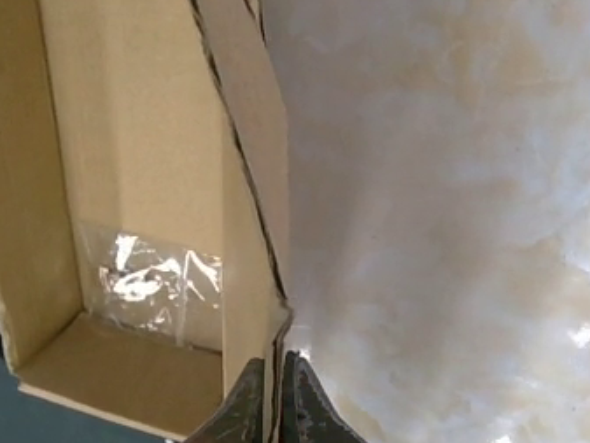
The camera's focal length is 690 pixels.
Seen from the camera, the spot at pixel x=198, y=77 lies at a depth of 10.4 inches.
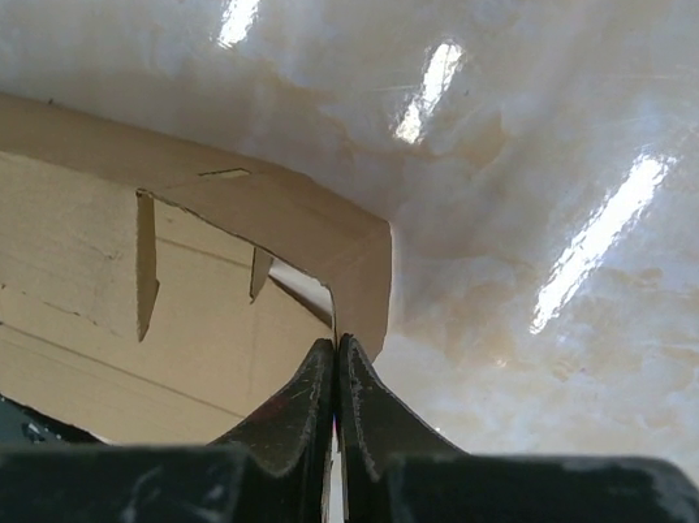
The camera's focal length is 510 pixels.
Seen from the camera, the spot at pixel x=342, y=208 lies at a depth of 7.9 inches.
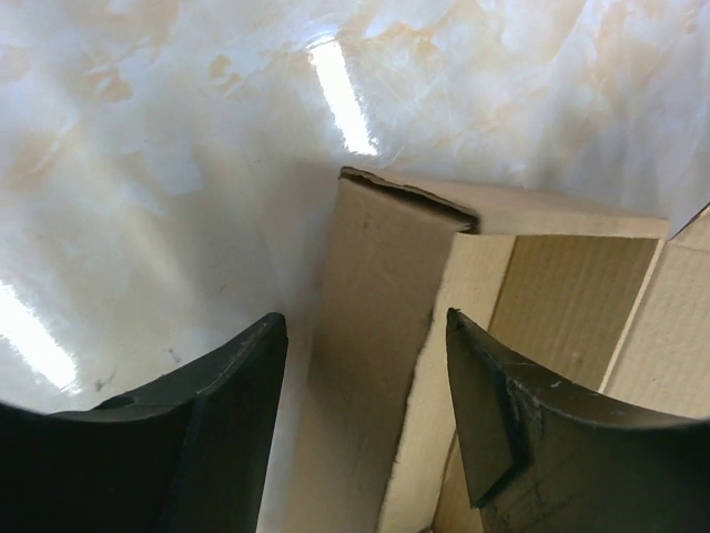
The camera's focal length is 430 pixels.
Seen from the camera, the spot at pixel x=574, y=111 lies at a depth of 6.7 inches.
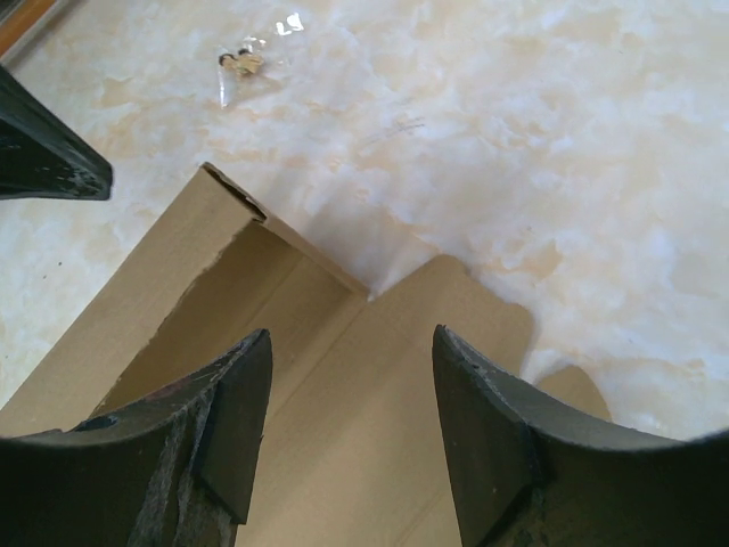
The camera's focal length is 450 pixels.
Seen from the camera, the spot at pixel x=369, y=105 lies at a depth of 11.0 inches.
